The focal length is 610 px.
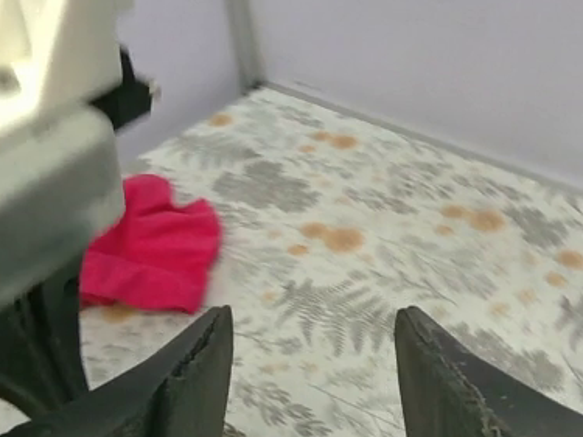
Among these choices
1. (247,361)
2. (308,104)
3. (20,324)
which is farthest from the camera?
(308,104)

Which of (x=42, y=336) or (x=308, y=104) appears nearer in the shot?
(x=42, y=336)

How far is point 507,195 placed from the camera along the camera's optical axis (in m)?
0.75

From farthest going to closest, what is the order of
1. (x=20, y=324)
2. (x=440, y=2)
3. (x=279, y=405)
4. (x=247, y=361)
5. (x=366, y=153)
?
(x=366, y=153) > (x=440, y=2) > (x=247, y=361) > (x=279, y=405) > (x=20, y=324)

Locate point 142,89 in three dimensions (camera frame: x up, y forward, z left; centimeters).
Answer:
(2.7, 13.3, 3.2)

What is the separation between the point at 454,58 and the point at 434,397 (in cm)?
76.7

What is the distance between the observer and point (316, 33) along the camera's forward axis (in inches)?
37.63

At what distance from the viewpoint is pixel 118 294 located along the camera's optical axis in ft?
2.10

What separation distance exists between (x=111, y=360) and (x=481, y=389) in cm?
57.4

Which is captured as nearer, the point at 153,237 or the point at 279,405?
the point at 279,405

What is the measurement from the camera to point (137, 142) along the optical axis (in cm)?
99.6

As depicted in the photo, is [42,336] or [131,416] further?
[42,336]

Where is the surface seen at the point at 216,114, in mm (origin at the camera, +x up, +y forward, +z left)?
(168, 998, 120)

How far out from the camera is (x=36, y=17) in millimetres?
116

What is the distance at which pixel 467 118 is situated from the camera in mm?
836

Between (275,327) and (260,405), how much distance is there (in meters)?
0.09

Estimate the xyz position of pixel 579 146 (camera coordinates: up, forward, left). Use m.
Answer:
(0.088, 0.738, -0.355)

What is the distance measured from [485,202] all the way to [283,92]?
0.43 m

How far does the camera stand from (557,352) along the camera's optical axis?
0.55 m

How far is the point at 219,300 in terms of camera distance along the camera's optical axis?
26.01 inches

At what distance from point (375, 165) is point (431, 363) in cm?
74.1

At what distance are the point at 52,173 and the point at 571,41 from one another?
0.70 metres

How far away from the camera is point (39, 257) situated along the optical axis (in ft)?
0.39
